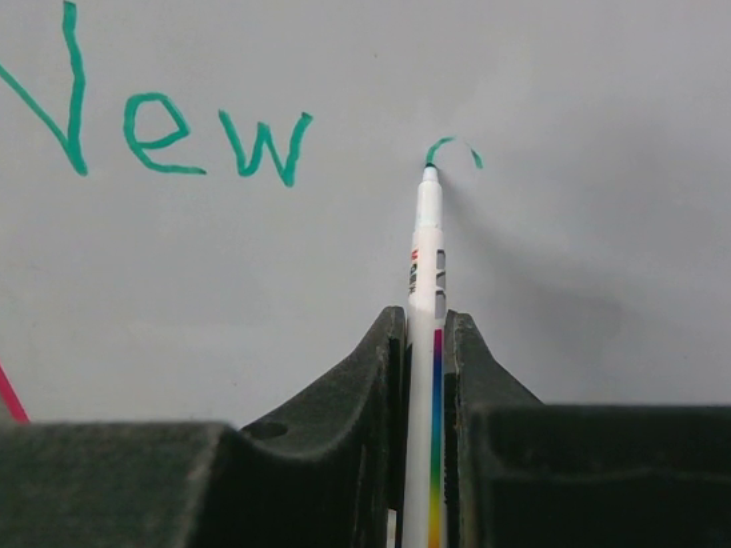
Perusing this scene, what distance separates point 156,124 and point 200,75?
0.02 meters

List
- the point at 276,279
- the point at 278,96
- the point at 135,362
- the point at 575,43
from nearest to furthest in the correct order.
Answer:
1. the point at 575,43
2. the point at 278,96
3. the point at 276,279
4. the point at 135,362

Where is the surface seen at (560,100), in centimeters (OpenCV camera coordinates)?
(6.0, -5.3, 17.0)

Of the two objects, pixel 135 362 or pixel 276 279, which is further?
pixel 135 362

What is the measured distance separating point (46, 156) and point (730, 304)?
25.4 centimetres

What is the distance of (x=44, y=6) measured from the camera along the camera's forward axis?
0.555 feet

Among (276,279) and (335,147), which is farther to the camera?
(276,279)

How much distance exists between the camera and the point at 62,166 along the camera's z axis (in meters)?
0.20

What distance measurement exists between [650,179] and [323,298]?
129 millimetres

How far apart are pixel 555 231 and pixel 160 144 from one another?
13.5cm

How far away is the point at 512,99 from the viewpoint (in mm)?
171

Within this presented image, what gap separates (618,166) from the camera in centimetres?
18.1

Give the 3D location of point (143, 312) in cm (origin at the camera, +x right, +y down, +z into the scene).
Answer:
(-8.5, 1.5, 24.2)

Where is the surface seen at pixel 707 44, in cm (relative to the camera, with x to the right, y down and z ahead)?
(10.0, -6.7, 15.3)

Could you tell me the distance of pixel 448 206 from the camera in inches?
7.83

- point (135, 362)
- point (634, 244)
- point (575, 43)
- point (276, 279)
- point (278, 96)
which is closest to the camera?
point (575, 43)

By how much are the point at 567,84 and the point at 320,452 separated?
0.14m

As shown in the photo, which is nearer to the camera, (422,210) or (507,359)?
(422,210)

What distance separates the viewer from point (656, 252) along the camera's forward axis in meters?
0.20

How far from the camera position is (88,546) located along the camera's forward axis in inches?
1.36

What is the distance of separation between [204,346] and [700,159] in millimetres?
203

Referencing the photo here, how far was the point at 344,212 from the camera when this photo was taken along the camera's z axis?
0.673 ft

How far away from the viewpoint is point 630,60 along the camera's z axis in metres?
0.16
